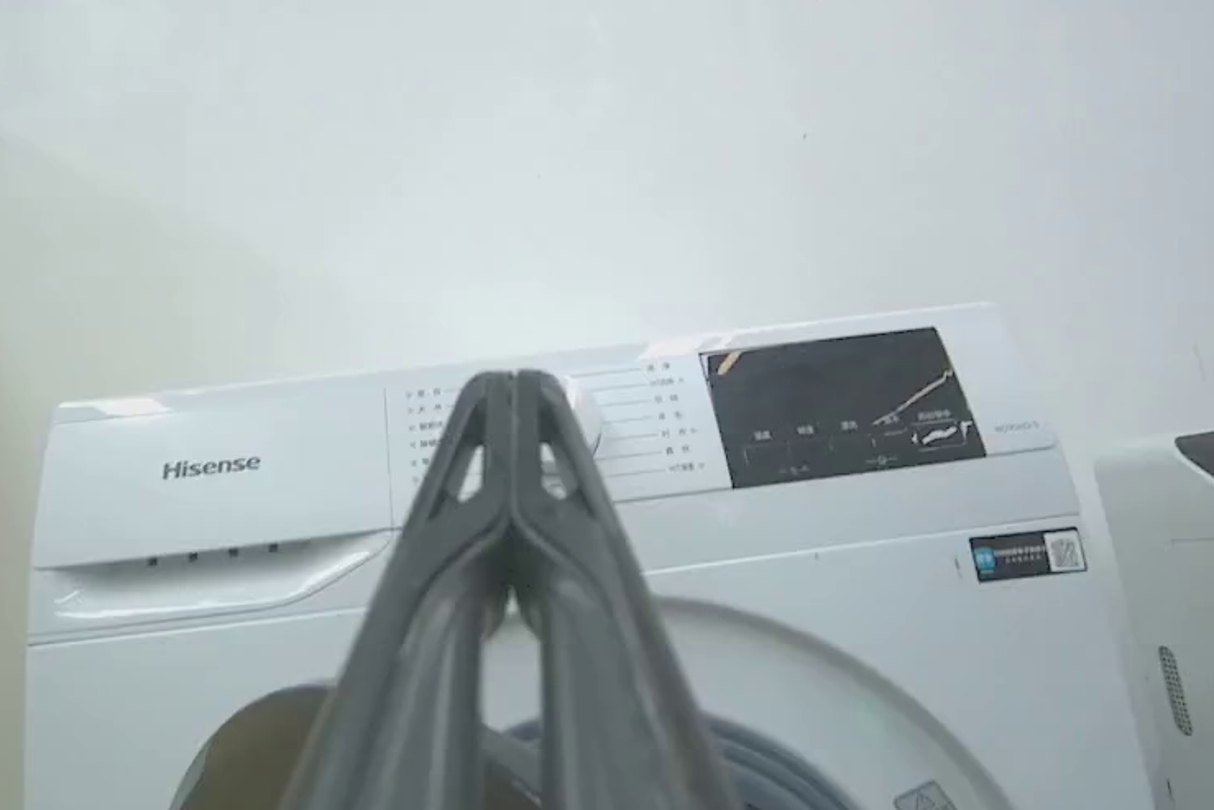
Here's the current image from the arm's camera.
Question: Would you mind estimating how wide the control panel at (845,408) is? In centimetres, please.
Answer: 8.4 cm

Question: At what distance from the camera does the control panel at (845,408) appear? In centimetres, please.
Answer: 47.4 cm

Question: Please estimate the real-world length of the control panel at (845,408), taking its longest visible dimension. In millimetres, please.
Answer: 153 mm

